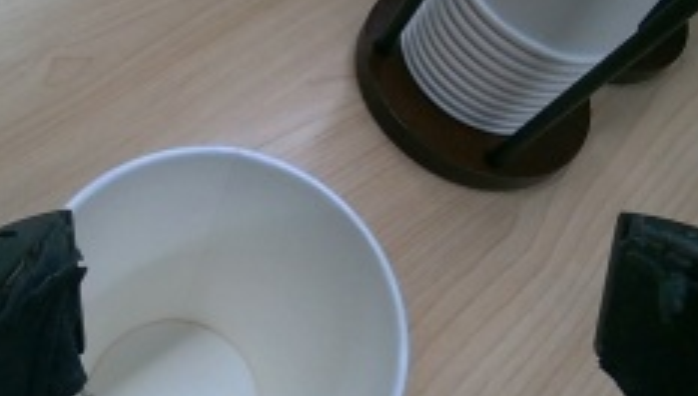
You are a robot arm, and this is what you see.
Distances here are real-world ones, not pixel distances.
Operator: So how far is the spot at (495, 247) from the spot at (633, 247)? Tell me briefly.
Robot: ~17.3 cm
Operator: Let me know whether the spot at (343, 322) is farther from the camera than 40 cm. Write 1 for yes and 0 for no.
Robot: 0
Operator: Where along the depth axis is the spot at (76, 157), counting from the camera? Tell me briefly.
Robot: Close to 22.1 cm.
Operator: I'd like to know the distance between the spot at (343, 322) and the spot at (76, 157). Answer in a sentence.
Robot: It comes to 12.1 cm.
